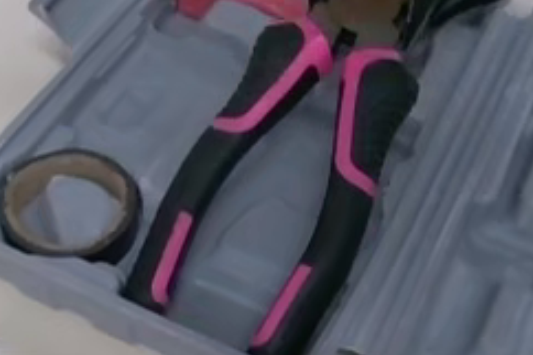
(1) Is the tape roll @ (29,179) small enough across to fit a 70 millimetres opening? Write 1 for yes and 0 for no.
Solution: 1
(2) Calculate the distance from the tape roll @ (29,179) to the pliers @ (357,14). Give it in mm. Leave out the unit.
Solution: 112
